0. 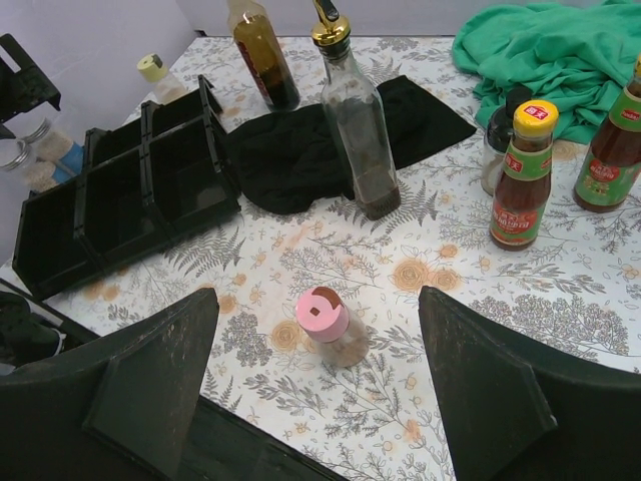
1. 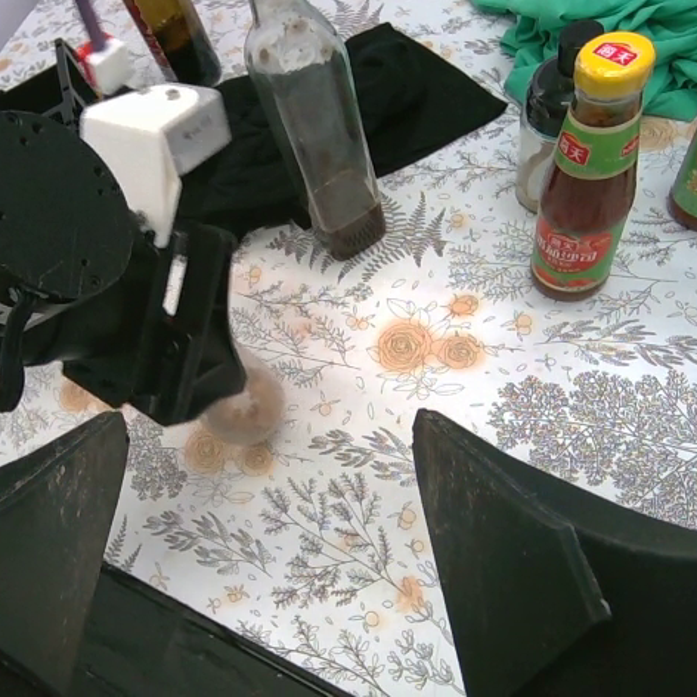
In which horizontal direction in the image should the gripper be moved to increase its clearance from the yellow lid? Left
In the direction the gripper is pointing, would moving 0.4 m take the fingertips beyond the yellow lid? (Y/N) Y
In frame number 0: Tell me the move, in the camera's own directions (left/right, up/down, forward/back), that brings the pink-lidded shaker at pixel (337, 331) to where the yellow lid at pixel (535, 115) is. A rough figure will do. 0.16 m to the right, 0.19 m up and 0.06 m back
